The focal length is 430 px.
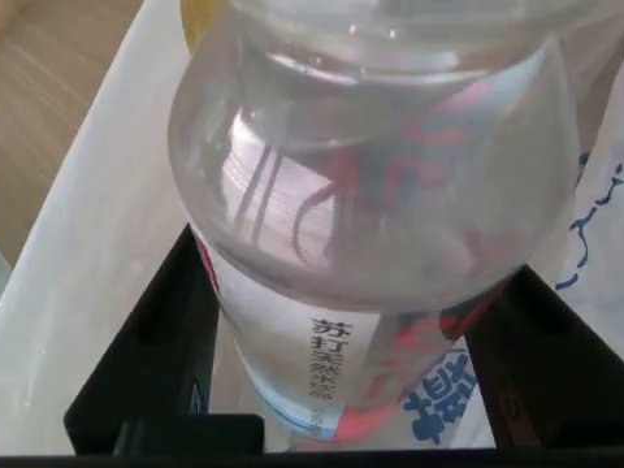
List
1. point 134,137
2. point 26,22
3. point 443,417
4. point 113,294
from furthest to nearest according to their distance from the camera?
point 26,22, point 134,137, point 113,294, point 443,417

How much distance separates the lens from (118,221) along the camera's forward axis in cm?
28.1

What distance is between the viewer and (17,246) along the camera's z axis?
307mm

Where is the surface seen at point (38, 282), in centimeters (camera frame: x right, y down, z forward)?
(-18.8, 3.3, 28.2)

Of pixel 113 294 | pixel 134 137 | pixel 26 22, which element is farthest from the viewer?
pixel 26 22

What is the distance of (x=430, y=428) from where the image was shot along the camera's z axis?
17.3 centimetres

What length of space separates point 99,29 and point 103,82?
7.9 centimetres

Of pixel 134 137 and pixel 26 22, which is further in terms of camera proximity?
pixel 26 22

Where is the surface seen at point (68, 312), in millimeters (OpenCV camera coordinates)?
(-156, 50, 264)

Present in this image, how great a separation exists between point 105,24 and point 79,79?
0.066 m

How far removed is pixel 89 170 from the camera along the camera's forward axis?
312 mm

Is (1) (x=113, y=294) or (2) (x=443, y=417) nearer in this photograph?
(2) (x=443, y=417)

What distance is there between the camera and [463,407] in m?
0.172

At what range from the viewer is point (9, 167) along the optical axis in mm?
351

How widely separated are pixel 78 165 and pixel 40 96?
0.389 feet

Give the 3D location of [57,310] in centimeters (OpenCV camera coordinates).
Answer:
(-16.5, 5.0, 26.8)

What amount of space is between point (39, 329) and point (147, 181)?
0.385 feet

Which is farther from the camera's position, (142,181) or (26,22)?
(26,22)

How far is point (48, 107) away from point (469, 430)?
1.334 feet

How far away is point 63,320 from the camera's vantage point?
26.3 centimetres

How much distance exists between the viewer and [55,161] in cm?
33.4

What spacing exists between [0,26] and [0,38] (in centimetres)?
1.2

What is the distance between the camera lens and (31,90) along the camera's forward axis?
1.280ft
